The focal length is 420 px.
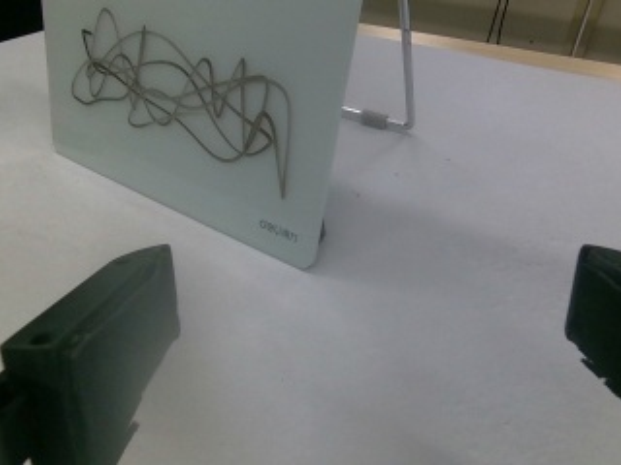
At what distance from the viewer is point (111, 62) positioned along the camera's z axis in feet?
0.761

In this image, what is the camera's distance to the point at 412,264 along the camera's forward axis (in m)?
0.191

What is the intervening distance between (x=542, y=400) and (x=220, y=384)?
0.369 ft

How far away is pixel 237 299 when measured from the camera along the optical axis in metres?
0.182

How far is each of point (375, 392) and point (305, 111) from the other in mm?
111

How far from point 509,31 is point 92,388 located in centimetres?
146.4

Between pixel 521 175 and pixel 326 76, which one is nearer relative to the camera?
pixel 326 76

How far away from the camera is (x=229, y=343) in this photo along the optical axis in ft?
0.544

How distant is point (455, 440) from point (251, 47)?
0.168m

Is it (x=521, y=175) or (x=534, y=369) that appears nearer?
(x=534, y=369)

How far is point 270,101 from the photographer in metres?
0.180

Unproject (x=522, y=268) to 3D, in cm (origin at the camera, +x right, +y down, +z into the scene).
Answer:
(9.6, 1.6, 18.4)

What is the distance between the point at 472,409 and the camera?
0.139 meters

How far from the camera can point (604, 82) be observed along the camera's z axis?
12.68 inches

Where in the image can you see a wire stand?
(408, 90)

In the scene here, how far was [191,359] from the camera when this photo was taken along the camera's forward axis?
16.2cm

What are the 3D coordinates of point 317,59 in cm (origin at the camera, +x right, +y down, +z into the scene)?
(0.3, -6.7, 16.3)

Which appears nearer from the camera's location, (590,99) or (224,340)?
(224,340)
